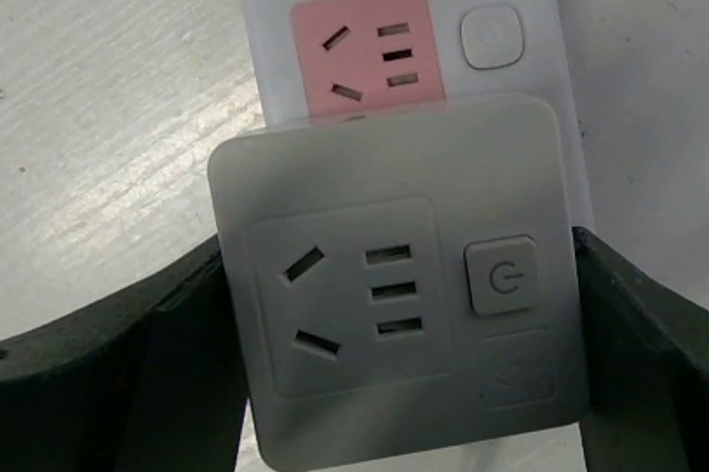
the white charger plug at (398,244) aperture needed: 5.7 cm.
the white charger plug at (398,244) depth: 11.4 cm.
